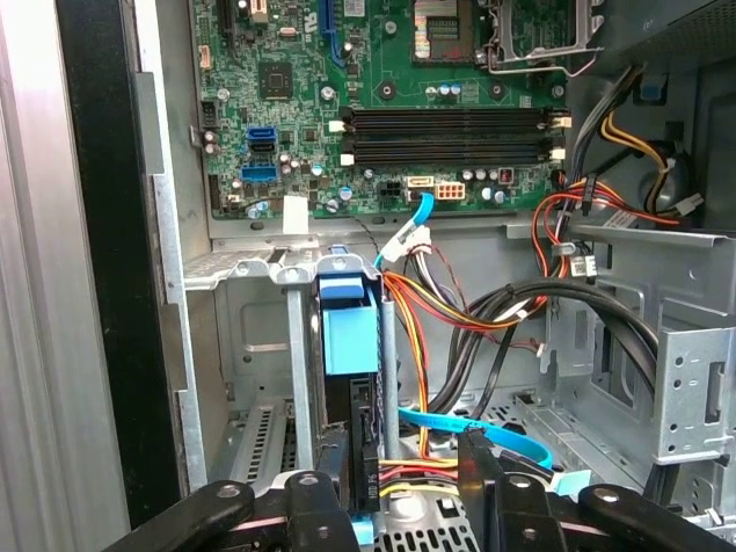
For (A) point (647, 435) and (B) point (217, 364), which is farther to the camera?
(B) point (217, 364)

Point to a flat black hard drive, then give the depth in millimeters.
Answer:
(359, 433), 194 millimeters

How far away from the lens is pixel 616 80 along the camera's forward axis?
331mm

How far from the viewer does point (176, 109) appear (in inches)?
9.95

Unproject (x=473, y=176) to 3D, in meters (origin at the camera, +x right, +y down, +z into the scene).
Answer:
(0.074, -0.069, 0.321)

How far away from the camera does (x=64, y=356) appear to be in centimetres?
33.0

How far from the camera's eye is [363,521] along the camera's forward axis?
19.6 centimetres

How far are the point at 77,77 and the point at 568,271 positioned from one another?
296 millimetres

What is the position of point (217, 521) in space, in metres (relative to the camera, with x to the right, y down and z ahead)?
(-0.030, 0.049, 0.090)

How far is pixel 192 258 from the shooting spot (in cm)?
26.7

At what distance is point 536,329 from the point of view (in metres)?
0.363

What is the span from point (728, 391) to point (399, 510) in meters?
0.165

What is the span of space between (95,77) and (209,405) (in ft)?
0.634

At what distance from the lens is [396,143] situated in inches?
12.21

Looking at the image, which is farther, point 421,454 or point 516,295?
point 516,295

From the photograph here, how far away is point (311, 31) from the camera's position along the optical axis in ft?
0.982

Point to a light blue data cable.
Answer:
(468, 422)

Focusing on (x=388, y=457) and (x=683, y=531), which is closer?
(x=683, y=531)

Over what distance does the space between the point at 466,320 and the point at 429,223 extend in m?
0.089
